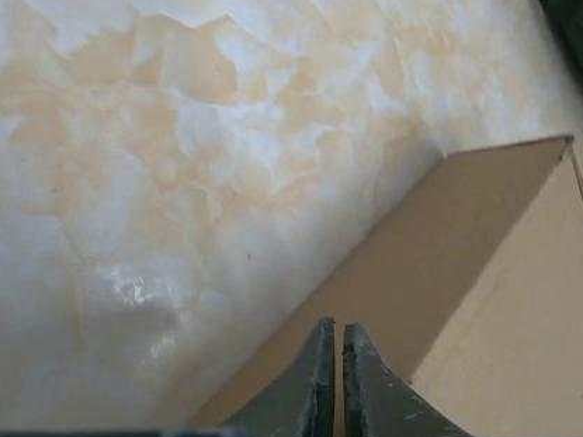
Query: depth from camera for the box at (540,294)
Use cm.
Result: 19.3 cm.
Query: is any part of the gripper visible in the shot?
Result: yes, at the bottom
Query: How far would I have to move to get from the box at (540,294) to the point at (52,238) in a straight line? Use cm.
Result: 16.1 cm.
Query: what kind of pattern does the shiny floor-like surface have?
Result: marble-like veins and blotches
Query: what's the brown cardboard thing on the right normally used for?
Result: storing or shipping items
